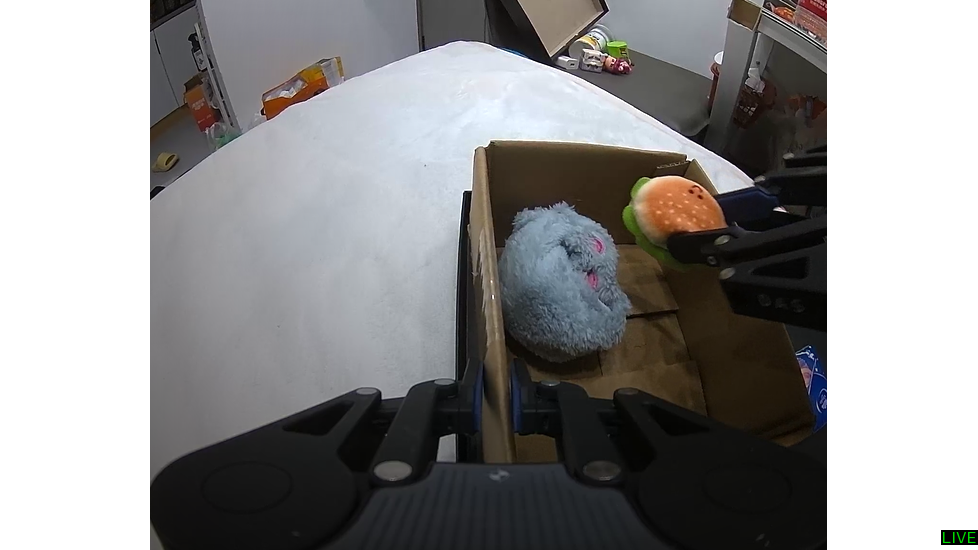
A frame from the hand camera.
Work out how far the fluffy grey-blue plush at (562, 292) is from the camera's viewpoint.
Approximately 0.178m
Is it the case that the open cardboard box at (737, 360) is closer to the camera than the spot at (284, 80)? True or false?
True
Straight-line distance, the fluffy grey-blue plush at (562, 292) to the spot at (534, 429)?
Approximately 0.092m
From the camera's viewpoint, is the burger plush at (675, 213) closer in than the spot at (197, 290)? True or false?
True
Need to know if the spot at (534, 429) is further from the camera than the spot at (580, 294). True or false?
False
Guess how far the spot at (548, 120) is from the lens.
Approximately 0.421m
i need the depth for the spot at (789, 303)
Approximately 0.087m
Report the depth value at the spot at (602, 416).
Approximately 0.093m
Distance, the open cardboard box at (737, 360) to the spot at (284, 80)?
Approximately 1.547m
